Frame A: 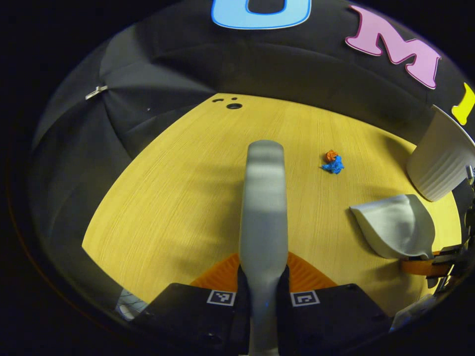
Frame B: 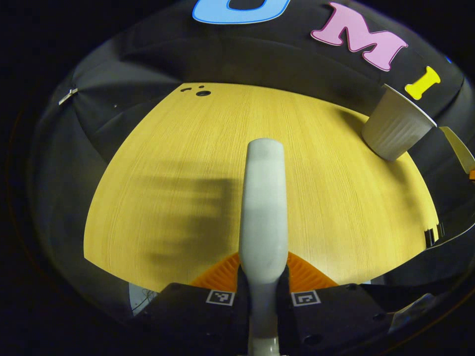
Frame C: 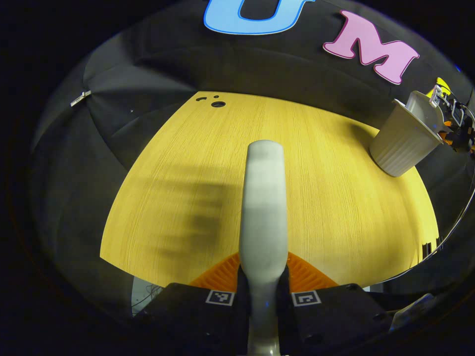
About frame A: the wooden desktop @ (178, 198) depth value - 10.7 in
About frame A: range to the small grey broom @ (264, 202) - 4.8 in
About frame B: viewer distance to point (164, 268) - 7.2 in
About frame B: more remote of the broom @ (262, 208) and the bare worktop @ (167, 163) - the bare worktop
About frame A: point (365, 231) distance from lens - 7.5 in
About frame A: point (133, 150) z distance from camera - 22.5 in
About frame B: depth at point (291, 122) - 15.9 in
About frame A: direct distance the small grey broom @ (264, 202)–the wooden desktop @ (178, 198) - 7.9 in
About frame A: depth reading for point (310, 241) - 8.0 in
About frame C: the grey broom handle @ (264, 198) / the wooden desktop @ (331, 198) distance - 10.4 in
